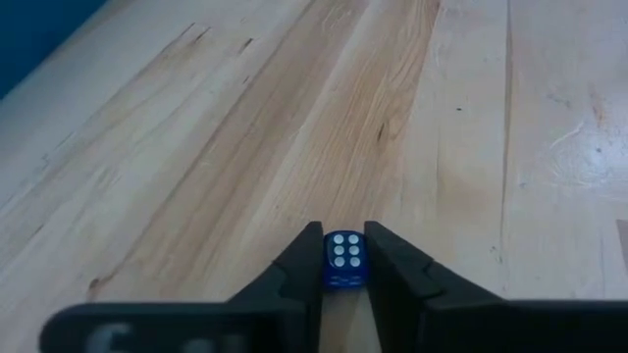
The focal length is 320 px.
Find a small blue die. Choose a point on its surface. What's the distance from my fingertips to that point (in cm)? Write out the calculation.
Where the fingertips would meet: pixel (345, 235), depth ~ 11.0 cm
Small blue die: pixel (345, 264), depth ~ 9.5 cm
Forward = object depth - fingertip depth = 9.5 - 11.0 = -1.5 cm
Right of the fingertips ~ -0.1 cm
Down from the fingertips ~ 0.6 cm
Distance = sqrt(forward**2 + right**2 + down**2) = sqrt((-1.5)**2 + (-0.1)**2 + 0.6**2) = 1.6 cm
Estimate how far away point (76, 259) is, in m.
0.10
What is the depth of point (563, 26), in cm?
19.9
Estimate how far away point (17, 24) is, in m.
0.14
